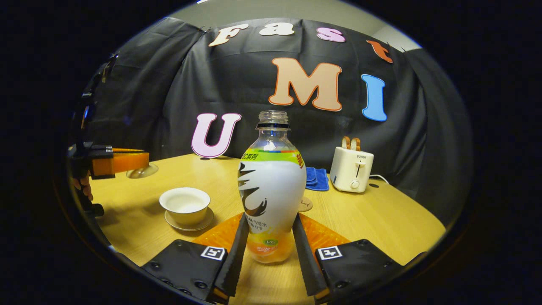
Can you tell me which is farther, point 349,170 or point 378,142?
point 378,142

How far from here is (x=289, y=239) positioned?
12.3 centimetres

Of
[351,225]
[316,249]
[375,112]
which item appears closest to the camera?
[316,249]

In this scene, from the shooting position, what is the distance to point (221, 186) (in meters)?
0.406

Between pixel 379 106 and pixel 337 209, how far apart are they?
0.628 m

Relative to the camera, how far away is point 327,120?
602 mm

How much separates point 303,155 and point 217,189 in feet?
1.500

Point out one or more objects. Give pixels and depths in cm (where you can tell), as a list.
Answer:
- uncapped water bottle [271, 186]
- wooden table [381, 216]
- open white teacup [185, 205]
- white toaster [351, 169]: 40.4 cm

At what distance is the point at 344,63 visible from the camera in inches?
19.46

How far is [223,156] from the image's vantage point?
84.2 cm

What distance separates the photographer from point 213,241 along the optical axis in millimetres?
81

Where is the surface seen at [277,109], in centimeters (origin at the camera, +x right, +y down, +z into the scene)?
(2.8, -26.9, 65.0)

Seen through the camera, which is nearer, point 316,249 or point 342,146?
point 316,249

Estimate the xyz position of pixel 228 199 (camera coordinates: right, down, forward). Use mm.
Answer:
(-113, 130, 326)

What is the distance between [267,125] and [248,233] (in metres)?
0.122

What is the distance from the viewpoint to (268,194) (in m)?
0.098

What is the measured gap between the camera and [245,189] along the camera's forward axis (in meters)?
0.104

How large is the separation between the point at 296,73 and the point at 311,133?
36.9cm
